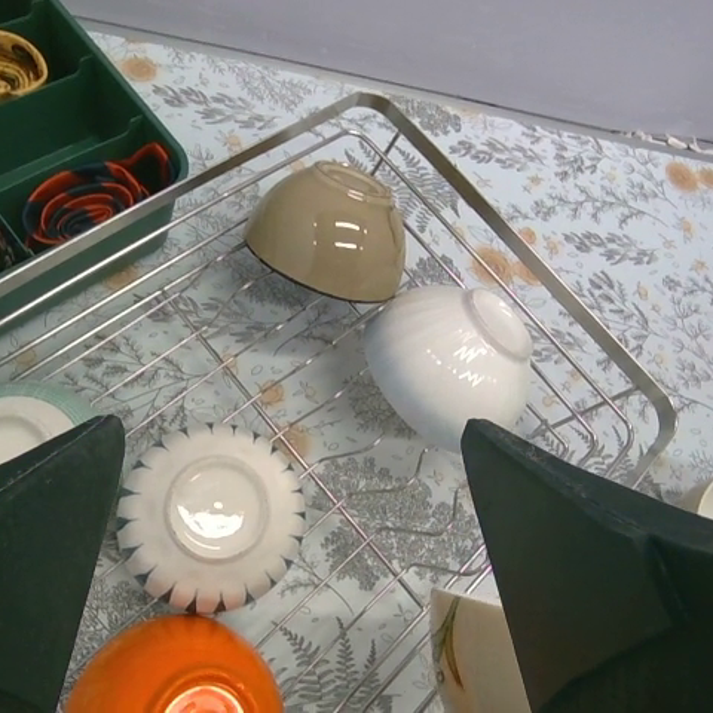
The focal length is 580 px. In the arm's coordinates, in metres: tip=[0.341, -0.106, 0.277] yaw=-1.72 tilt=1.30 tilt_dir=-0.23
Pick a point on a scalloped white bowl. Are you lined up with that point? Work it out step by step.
Scalloped white bowl: pixel (213, 513)
Spot straight below the gripper: (204, 526)
Error right in the picture ≈ 0.004 m
Error up in the picture ≈ 0.007 m
Picture right, in the arm's axes = (cos(yaw), sin(yaw)) = (cos(-1.72), sin(-1.72)) = (-0.149, -0.989)
Picture up, in the arm's axes = (-sin(yaw), cos(yaw)) = (0.989, -0.149)
Move = error right × picture right + error up × picture up = 0.004 × (-0.149, -0.989) + 0.007 × (0.989, -0.149) = (0.006, -0.005) m
Target = tip + move = (0.341, -0.106) + (0.006, -0.005) = (0.347, -0.111) m
Distance to move = √(0.006² + (-0.005)²) = 0.008 m
Lined up (within 0.02 m)? 0.008 < 0.02, so yes
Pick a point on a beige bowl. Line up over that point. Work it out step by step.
Beige bowl: pixel (329, 230)
Spot straight below the gripper: (204, 526)
Error right in the picture ≈ 0.058 m
Error up in the picture ≈ 0.168 m
Picture right, in the arm's axes = (cos(yaw), sin(yaw)) = (cos(-1.72), sin(-1.72)) = (-0.149, -0.989)
Picture up, in the arm's axes = (-sin(yaw), cos(yaw)) = (0.989, -0.149)
Move = error right × picture right + error up × picture up = 0.058 × (-0.149, -0.989) + 0.168 × (0.989, -0.149) = (0.158, -0.082) m
Target = tip + move = (0.341, -0.106) + (0.158, -0.082) = (0.499, -0.188) m
Distance to move = √(0.158² + (-0.082)²) = 0.178 m
Lined up before the move (within 0.02 m)? 0.178 ≥ 0.02, so no
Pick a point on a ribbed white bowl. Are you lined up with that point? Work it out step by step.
Ribbed white bowl: pixel (450, 364)
Spot straight below the gripper: (204, 526)
Error right in the picture ≈ 0.131 m
Error up in the picture ≈ 0.090 m
Picture right, in the arm's axes = (cos(yaw), sin(yaw)) = (cos(-1.72), sin(-1.72)) = (-0.149, -0.989)
Picture up, in the arm's axes = (-sin(yaw), cos(yaw)) = (0.989, -0.149)
Move = error right × picture right + error up × picture up = 0.131 × (-0.149, -0.989) + 0.090 × (0.989, -0.149) = (0.069, -0.143) m
Target = tip + move = (0.341, -0.106) + (0.069, -0.143) = (0.410, -0.249) m
Distance to move = √(0.069² + (-0.143)²) = 0.159 m
Lined up (within 0.02 m)? 0.159 ≥ 0.02, so no
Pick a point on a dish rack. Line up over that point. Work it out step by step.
Dish rack: pixel (492, 217)
Spot straight below the gripper: (204, 526)
Error right in the picture ≈ 0.175 m
Error up in the picture ≈ 0.204 m
Picture right, in the arm's axes = (cos(yaw), sin(yaw)) = (cos(-1.72), sin(-1.72)) = (-0.149, -0.989)
Picture up, in the arm's axes = (-sin(yaw), cos(yaw)) = (0.989, -0.149)
Move = error right × picture right + error up × picture up = 0.175 × (-0.149, -0.989) + 0.204 × (0.989, -0.149) = (0.176, -0.203) m
Target = tip + move = (0.341, -0.106) + (0.176, -0.203) = (0.517, -0.309) m
Distance to move = √(0.176² + (-0.203)²) = 0.269 m
Lined up before the move (within 0.02 m)? 0.269 ≥ 0.02, so no
